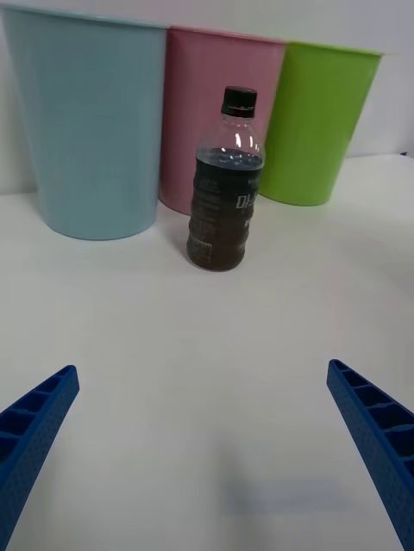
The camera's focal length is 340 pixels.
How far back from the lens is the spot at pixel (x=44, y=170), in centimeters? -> 37.5 cm, roughly.
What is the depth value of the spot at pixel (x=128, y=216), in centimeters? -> I'd estimate 41.2 cm.
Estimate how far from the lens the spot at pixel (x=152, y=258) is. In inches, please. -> About 15.7 in.
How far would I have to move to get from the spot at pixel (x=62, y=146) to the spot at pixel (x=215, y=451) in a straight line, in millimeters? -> 319 mm
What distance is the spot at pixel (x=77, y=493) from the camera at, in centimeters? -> It's roughly 19.0 cm from the lens.
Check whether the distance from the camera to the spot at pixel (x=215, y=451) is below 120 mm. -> no
